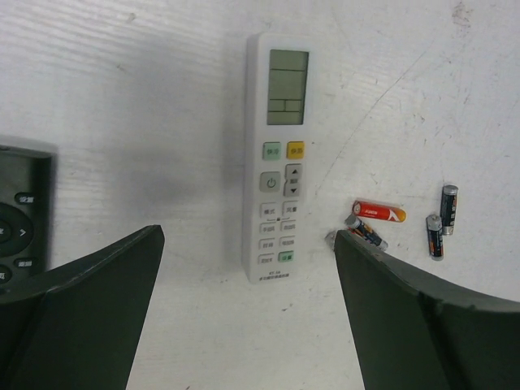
Edge to edge, the small white remote located at (280,60) spans 0.034 metres.
In camera coordinates, the small white remote located at (280,60) has a depth of 0.162 metres.
The camera sees the black remote control located at (26,168) at a depth of 0.150 metres.
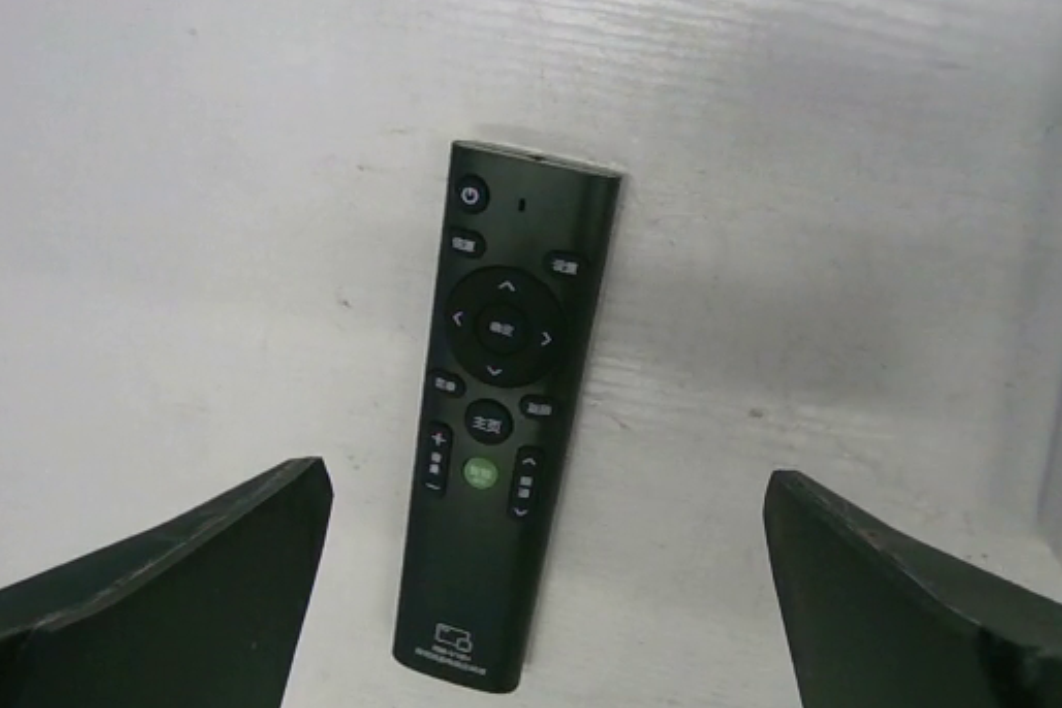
Edge to edge, the black remote control located at (525,232) spans 0.038 metres.
In camera coordinates, the black remote control located at (525,232) has a depth of 0.184 metres.
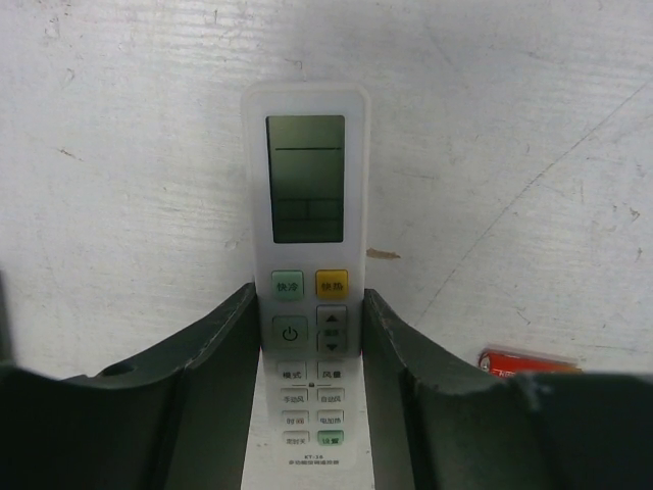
Edge to edge, the white remote control located at (307,130) spans 0.033 metres.
In camera coordinates, the white remote control located at (307,130) has a depth of 0.105 metres.
